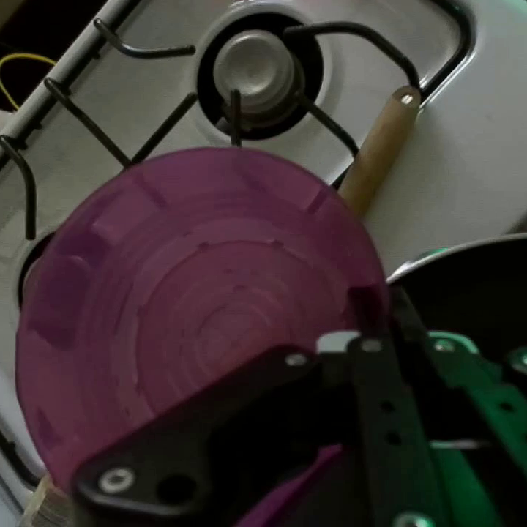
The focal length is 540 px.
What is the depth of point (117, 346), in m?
0.186
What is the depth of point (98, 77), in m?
0.440
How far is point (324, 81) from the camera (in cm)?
39.4
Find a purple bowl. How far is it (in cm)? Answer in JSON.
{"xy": [213, 293], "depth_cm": 19.1}
